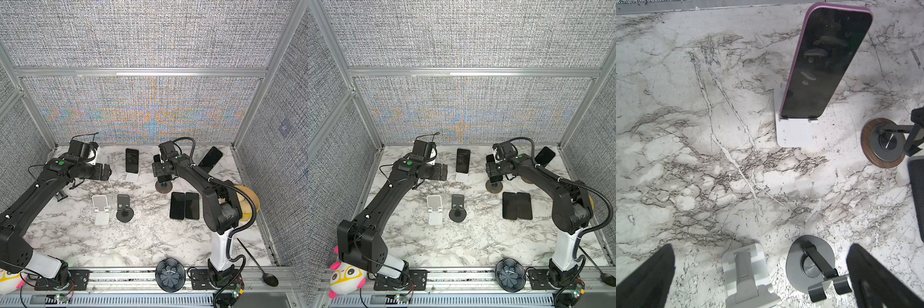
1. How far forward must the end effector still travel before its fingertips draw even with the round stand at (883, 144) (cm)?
Approx. 24.2 centimeters.
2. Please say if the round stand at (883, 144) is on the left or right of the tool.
Right.
